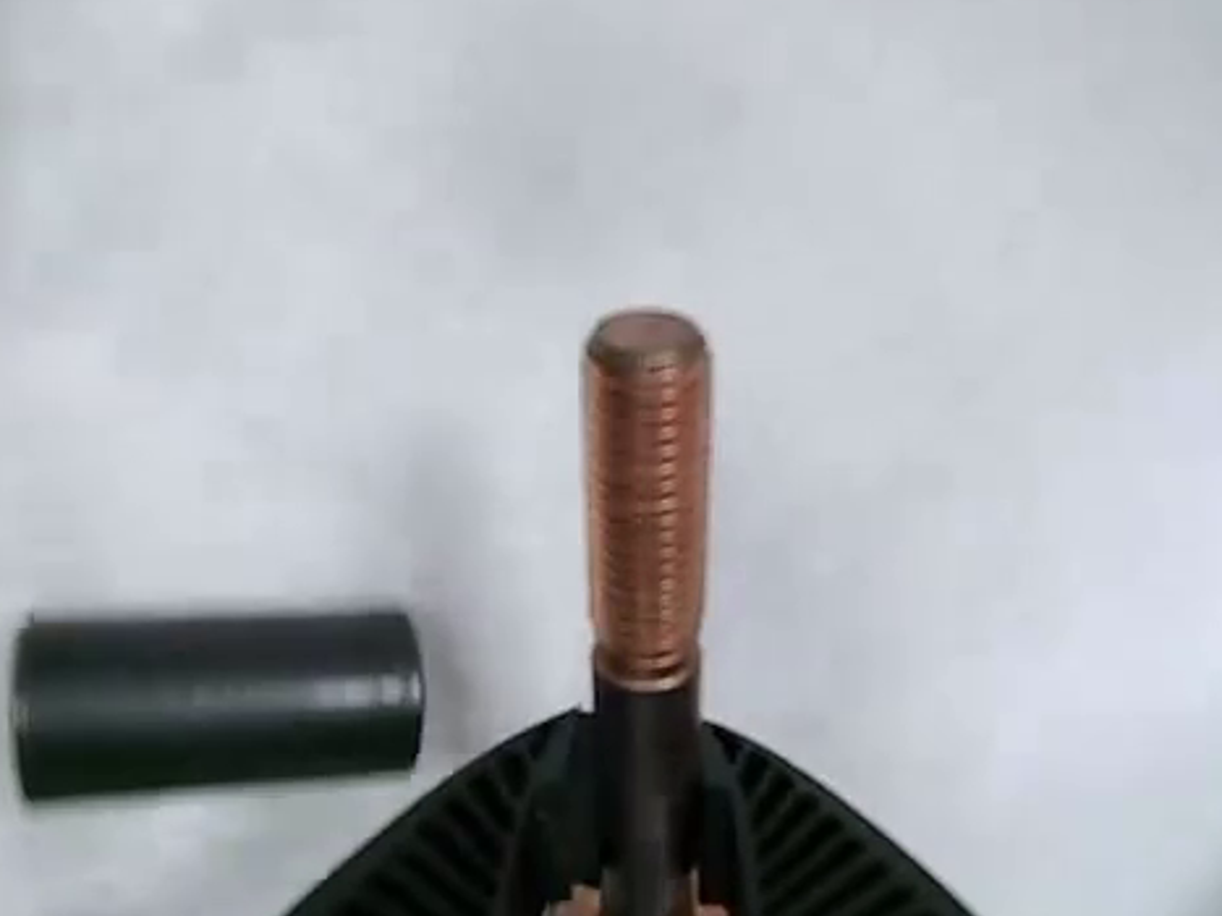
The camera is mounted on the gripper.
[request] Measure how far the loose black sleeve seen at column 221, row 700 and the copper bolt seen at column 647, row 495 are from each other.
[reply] As the crow flies, the loose black sleeve to the copper bolt is 0.05 metres.
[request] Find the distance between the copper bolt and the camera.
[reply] The range from the camera to the copper bolt is 0.10 metres.
